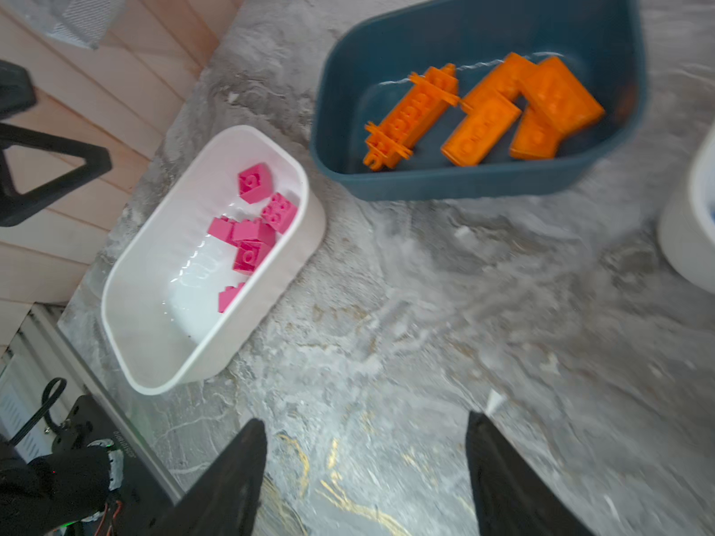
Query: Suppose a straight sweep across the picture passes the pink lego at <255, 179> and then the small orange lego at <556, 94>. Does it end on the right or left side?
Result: Right
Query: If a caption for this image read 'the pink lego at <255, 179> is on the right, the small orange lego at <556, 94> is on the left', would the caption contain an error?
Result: Yes
